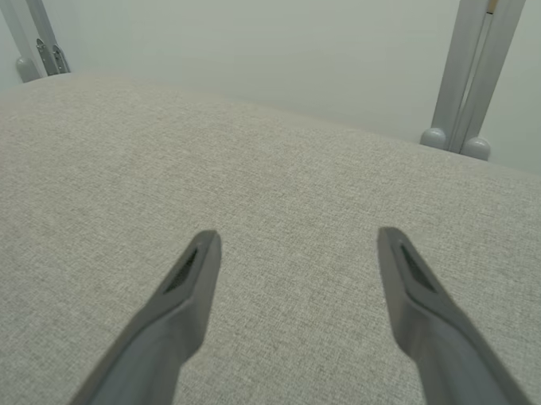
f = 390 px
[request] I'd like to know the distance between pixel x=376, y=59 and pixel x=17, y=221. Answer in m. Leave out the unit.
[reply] 0.542
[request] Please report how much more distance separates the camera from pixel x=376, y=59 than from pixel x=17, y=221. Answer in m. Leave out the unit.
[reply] 0.334
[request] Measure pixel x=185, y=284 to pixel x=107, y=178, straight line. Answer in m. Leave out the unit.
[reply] 0.262
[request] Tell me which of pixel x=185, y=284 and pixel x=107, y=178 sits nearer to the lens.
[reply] pixel x=185, y=284
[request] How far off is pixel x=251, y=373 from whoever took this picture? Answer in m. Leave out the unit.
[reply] 0.190
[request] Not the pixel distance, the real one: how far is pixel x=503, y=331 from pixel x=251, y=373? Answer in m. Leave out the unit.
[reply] 0.132
